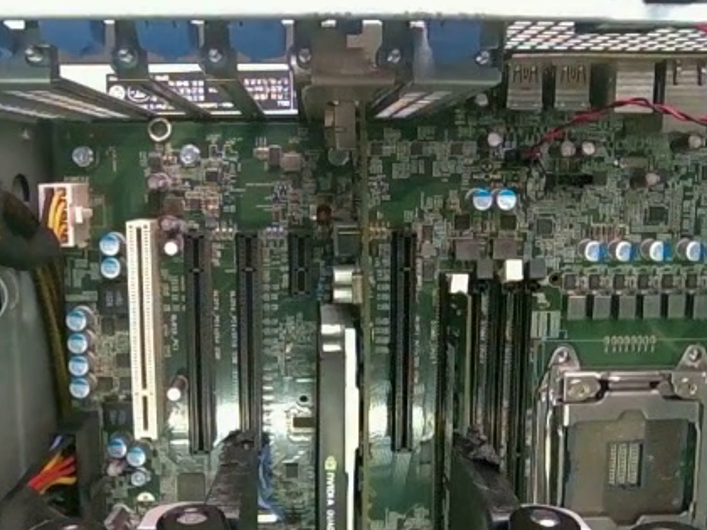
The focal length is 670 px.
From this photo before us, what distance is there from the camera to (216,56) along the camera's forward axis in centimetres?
14.7

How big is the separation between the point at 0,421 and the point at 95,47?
0.479 ft

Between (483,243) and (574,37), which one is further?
(483,243)

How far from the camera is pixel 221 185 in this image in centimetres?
25.8

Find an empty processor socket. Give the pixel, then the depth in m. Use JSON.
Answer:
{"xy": [623, 441], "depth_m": 0.282}

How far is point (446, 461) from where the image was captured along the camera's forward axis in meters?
0.271

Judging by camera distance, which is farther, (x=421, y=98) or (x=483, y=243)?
(x=483, y=243)

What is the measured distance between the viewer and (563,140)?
0.263 meters

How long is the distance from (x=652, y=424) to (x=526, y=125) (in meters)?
0.136

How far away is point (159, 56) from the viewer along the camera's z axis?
0.462 feet

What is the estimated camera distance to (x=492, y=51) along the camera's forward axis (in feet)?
0.501

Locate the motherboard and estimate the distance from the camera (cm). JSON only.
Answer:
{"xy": [595, 199], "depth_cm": 26.9}

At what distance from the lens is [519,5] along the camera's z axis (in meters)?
0.111

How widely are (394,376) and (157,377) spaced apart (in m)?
0.094

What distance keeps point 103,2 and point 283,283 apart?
0.167 meters

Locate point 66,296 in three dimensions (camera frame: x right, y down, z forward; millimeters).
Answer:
(-115, 13, 259)

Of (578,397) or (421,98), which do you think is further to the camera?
(578,397)

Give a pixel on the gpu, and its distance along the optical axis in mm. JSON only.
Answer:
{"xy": [337, 434], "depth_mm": 202}

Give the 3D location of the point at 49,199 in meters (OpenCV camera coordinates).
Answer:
(-0.108, -0.023, 0.230)

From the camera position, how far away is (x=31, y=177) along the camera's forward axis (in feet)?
0.803
